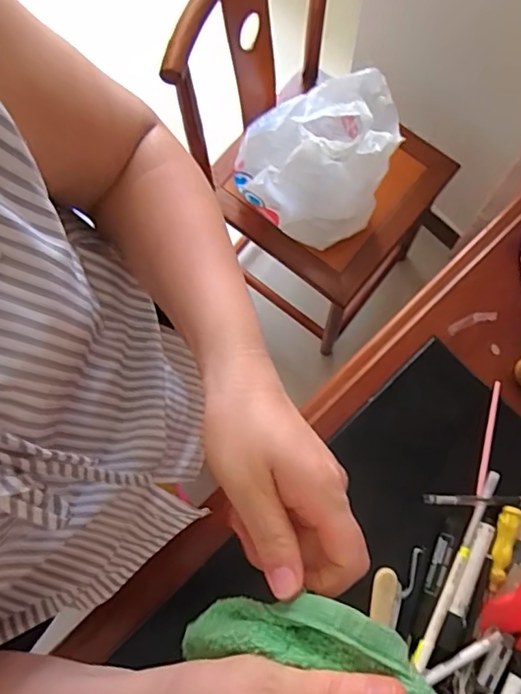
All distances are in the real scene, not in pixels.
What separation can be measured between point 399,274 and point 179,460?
1.143 meters

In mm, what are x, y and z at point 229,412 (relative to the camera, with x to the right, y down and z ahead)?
(-16, 34, 280)

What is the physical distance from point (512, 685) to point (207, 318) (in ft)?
1.640

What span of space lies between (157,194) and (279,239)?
710 millimetres

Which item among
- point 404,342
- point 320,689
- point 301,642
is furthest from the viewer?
point 404,342

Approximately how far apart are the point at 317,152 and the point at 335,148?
0.145 ft

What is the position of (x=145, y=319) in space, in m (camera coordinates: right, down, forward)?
(-0.088, -0.021, 0.426)

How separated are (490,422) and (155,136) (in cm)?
46.1

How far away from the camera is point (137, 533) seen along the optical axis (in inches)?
18.32

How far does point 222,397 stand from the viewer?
0.286m

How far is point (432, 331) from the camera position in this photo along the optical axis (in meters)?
0.636

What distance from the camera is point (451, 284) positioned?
2.173ft

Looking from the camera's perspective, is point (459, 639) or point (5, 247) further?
point (459, 639)

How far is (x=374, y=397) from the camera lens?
624 millimetres

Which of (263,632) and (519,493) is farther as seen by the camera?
(519,493)

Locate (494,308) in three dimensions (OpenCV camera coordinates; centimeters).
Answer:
(27.9, -4.5, 64.6)

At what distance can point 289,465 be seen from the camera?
0.262 m

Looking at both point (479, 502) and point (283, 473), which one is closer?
point (283, 473)

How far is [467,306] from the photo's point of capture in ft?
2.117

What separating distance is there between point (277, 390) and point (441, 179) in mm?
940

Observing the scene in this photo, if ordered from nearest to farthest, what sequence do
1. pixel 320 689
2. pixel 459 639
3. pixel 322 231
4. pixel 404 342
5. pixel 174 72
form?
pixel 320 689
pixel 459 639
pixel 404 342
pixel 174 72
pixel 322 231

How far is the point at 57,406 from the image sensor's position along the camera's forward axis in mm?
283

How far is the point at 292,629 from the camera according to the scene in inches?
9.95
